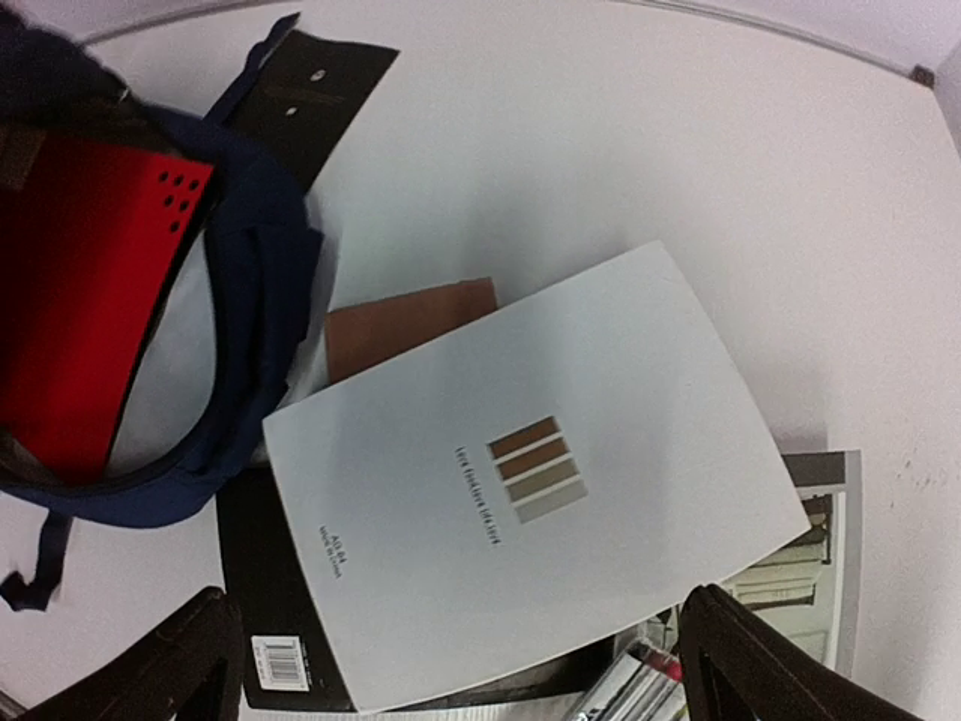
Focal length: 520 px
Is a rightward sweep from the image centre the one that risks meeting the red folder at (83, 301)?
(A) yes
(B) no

(B) no

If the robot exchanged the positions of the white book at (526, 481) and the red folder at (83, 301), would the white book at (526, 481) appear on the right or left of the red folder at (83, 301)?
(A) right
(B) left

(B) left

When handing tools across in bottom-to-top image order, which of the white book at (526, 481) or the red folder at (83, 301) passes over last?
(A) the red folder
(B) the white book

(A) the red folder

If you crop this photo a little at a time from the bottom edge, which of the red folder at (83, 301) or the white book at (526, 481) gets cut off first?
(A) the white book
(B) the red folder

(A) the white book

